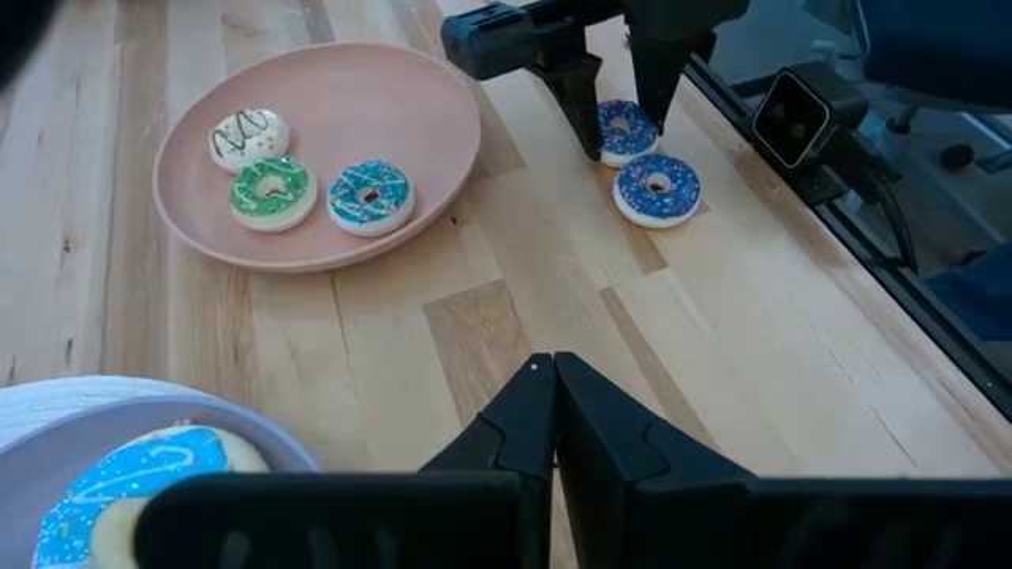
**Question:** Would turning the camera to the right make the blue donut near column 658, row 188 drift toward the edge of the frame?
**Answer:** no

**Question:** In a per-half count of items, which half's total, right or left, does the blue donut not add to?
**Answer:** left

